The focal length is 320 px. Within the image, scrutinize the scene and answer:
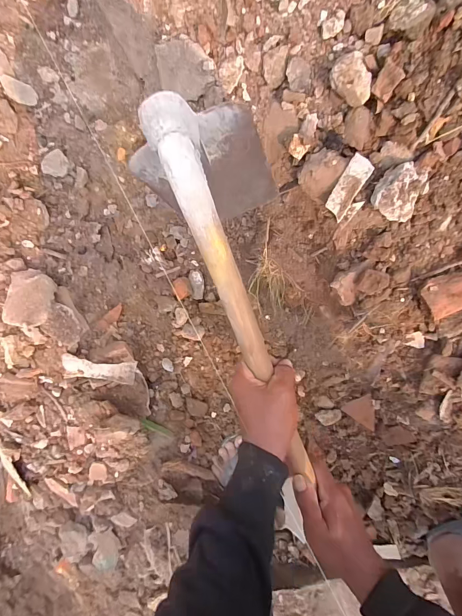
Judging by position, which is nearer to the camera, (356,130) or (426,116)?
(426,116)

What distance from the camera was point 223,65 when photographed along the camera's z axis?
1.997 feet

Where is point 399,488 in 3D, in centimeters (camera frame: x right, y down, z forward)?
(42.0, 45.2, 80.0)

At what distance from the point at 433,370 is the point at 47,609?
1569mm

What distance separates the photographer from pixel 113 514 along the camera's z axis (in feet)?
2.561

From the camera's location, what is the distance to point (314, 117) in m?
0.563

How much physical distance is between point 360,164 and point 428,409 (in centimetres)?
50.9

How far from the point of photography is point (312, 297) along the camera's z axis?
0.743 metres

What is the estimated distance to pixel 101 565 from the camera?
2.748 feet

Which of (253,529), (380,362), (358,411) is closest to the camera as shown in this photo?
(253,529)

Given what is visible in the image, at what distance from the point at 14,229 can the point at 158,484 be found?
2.297 feet

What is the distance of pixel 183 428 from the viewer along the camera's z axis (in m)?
0.843

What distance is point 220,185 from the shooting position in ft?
1.663

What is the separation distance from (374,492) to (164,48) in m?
1.146

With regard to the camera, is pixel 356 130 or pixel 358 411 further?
pixel 358 411

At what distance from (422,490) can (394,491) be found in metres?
0.097

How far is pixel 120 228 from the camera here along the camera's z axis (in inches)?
35.01

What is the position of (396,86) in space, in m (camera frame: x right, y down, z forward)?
(0.255, -0.342, 0.494)

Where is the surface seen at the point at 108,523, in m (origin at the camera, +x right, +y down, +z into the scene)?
(-0.306, 0.536, 0.797)

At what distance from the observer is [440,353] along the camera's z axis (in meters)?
0.621

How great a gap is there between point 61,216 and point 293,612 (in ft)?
3.842

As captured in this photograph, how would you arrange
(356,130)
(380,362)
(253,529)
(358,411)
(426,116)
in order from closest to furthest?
(253,529), (426,116), (356,130), (380,362), (358,411)

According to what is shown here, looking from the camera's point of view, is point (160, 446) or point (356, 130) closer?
point (356, 130)
